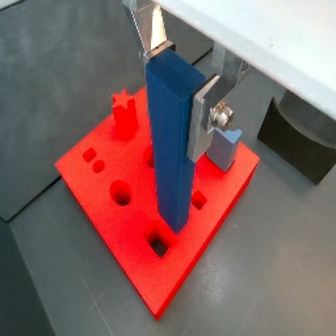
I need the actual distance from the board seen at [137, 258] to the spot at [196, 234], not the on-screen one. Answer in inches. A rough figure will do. Just about 3 in.
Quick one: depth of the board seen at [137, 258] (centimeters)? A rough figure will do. It's 26 cm away.
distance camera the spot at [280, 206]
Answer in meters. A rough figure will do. The depth is 0.34 m.
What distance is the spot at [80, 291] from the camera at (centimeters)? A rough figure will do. Roughly 29 cm.
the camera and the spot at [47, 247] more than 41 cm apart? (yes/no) No
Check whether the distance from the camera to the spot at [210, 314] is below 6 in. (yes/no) No
